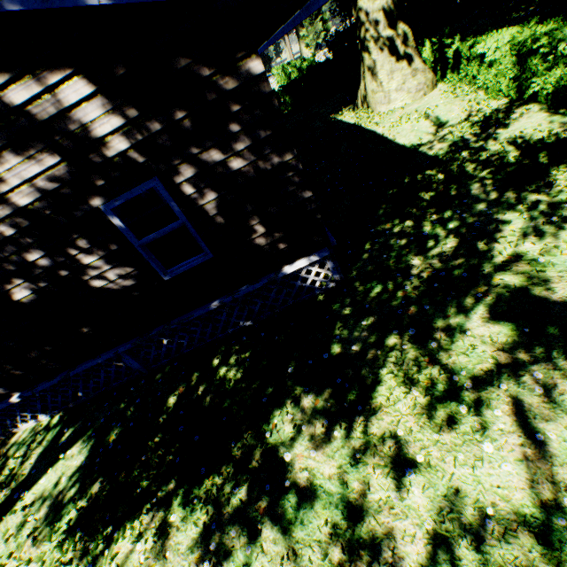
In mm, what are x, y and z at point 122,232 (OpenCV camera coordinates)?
(-2659, -842, 4688)

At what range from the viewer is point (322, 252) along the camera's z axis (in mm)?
5488

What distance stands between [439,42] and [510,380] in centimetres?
1367

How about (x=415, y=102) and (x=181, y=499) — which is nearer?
(x=181, y=499)

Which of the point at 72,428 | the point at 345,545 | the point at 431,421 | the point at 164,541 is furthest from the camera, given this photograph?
the point at 72,428

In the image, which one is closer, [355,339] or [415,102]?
[355,339]

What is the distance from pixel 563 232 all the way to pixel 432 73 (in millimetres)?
10126

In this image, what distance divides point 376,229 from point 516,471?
17.5ft

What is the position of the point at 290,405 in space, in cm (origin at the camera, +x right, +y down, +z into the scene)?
(11, 199, 462)

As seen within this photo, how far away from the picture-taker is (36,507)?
522cm

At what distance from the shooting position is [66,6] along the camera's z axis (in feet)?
9.25

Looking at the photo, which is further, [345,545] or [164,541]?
[164,541]

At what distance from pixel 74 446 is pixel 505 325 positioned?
8.31 metres

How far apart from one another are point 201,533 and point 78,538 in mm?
2223

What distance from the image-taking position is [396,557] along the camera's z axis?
9.53 ft

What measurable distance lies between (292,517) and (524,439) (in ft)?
9.33

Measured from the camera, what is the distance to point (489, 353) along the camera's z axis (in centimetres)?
395

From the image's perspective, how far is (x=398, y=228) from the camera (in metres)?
6.82

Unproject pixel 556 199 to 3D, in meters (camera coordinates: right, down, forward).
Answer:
(5.25, -1.61, 5.45)

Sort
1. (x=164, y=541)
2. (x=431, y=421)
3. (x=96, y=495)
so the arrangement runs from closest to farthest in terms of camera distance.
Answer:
(x=431, y=421)
(x=164, y=541)
(x=96, y=495)

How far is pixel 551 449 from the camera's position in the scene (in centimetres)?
301

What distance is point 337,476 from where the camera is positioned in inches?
143

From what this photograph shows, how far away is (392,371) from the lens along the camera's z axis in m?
4.26
